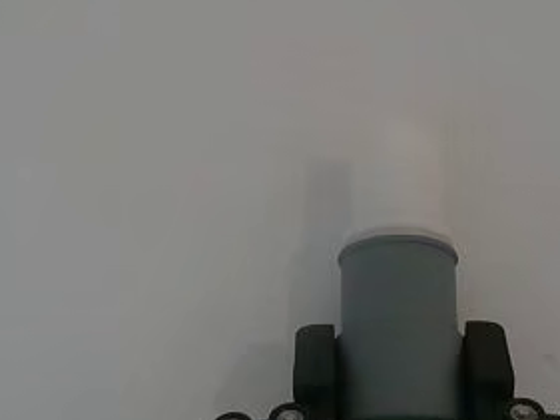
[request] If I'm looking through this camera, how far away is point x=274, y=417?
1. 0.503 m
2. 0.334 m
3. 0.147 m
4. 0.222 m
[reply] 3
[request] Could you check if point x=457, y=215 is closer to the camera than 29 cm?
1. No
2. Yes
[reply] 2
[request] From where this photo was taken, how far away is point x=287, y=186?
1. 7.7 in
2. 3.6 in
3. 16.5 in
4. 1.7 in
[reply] 1
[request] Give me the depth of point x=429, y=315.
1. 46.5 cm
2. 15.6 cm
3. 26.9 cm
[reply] 2
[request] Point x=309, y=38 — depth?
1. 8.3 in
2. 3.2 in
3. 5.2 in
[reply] 1
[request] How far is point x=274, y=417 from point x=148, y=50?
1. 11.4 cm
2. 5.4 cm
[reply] 1
